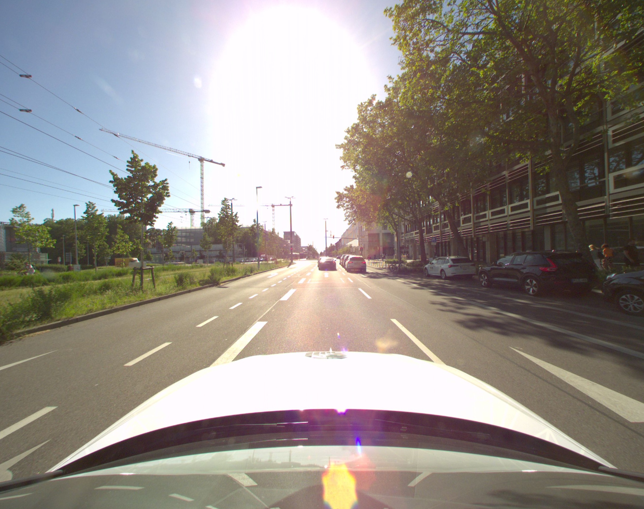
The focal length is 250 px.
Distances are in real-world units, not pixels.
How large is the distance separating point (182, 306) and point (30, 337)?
333 centimetres

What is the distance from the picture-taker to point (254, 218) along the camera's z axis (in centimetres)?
2989

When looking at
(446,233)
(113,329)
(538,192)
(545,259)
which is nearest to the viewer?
(113,329)

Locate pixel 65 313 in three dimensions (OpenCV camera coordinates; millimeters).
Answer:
(-6260, 1414, 6162)

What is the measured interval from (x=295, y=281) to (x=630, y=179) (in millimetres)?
19830

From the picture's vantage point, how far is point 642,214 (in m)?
14.2

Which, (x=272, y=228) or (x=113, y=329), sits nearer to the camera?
(x=113, y=329)

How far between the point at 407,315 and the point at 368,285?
702 cm

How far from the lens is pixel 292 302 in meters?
8.55

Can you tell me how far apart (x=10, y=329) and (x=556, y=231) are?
2757 centimetres

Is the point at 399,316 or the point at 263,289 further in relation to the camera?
the point at 263,289

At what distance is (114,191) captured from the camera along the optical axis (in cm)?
1012

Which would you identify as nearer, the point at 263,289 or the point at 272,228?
the point at 263,289

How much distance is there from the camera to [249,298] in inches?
369

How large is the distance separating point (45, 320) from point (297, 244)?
165ft

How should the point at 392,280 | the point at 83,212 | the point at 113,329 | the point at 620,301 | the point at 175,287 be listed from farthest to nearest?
the point at 83,212
the point at 392,280
the point at 175,287
the point at 620,301
the point at 113,329

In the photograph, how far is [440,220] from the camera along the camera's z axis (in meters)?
34.2

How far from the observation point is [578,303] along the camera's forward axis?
7594 millimetres

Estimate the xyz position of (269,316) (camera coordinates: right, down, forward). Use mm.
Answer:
(-1353, 1562, 6494)

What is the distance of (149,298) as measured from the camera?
8.81 metres

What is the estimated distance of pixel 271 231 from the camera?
40093 mm

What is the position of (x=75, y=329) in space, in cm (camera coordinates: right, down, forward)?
(-531, 160, 544)

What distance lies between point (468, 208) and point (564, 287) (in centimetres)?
2775
